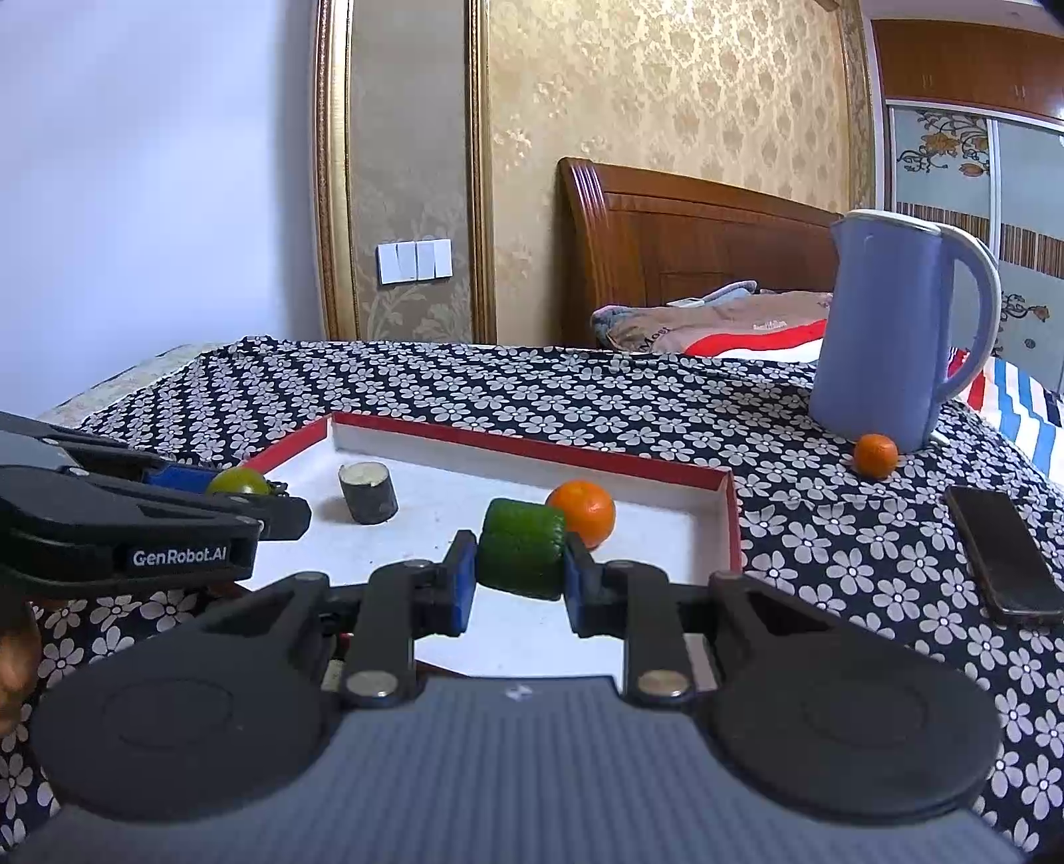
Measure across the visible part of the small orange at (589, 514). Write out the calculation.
True size ~ 4.1 cm
Endpoints: (561, 485), (609, 534)
Size in pixels = sqrt((609 - 561)**2 + (534 - 485)**2) = 69 px
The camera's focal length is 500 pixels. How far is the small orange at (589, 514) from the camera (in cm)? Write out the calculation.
Depth = focal length * true size / size in pixels = 500 * 4.1 / 69 = 29.7 cm
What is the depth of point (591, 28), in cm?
111.0
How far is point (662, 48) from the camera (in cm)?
124.4
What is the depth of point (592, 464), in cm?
33.7
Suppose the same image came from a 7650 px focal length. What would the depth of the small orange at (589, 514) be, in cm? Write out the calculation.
Depth = focal length * true size / size in pixels = 7650 * 4.1 / 69 = 454.6 cm
